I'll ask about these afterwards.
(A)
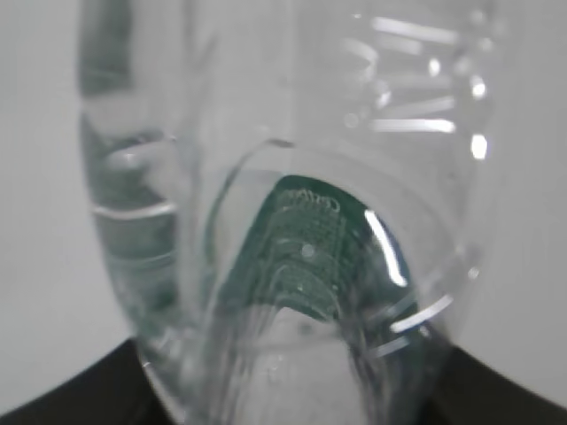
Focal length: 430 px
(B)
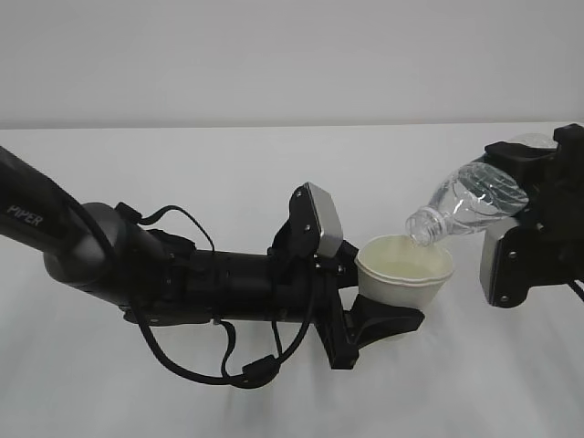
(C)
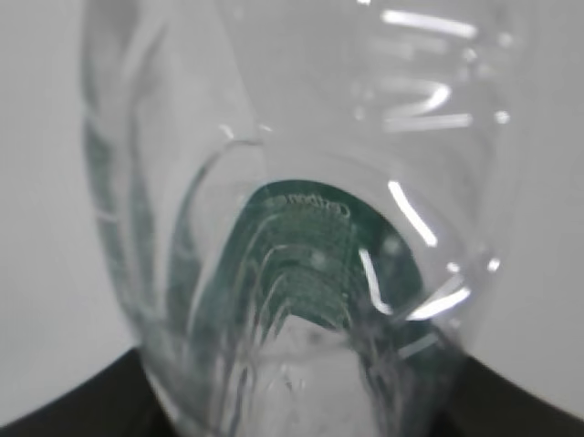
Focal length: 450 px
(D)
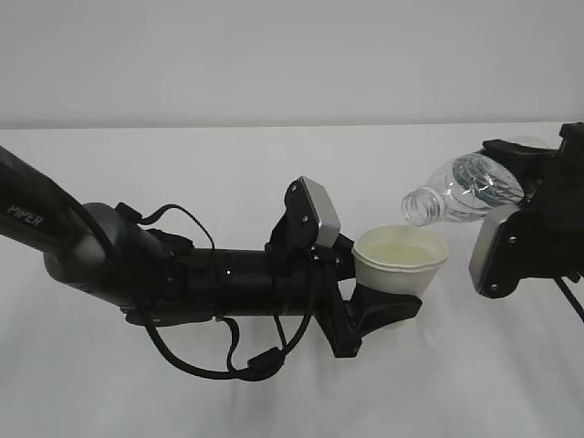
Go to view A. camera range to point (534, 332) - 30.9cm
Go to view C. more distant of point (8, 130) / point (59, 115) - Point (59, 115)
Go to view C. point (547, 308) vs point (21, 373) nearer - Point (21, 373)
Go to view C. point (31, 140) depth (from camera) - 28.1cm
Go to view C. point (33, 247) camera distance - 27.8cm
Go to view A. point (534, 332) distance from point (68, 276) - 34.9cm
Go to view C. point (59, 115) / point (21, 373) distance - 16.4cm
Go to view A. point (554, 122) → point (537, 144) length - 1.9cm
